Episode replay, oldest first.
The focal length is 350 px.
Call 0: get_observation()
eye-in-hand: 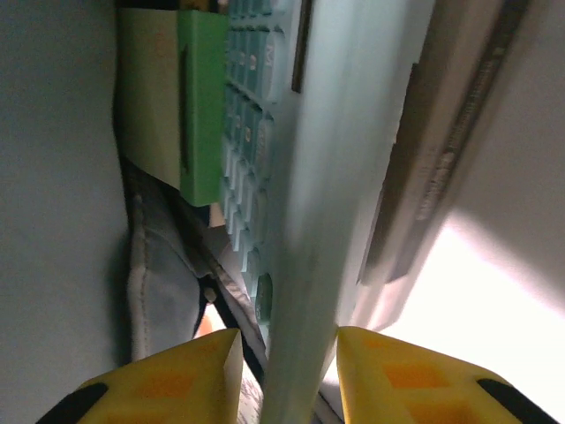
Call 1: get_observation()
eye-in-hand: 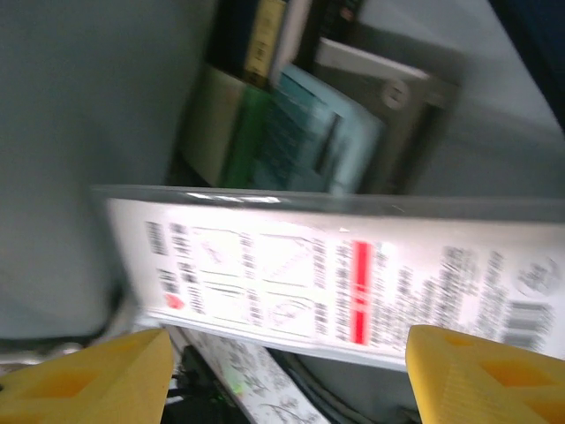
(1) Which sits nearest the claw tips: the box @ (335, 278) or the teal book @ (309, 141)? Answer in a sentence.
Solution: Of the box @ (335, 278) and the teal book @ (309, 141), the one the claw is nearest to is the box.
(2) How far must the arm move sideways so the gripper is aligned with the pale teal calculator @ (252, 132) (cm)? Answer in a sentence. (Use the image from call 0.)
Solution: The side offset from the fingertips to the pale teal calculator @ (252, 132) works out to 1.1cm left.
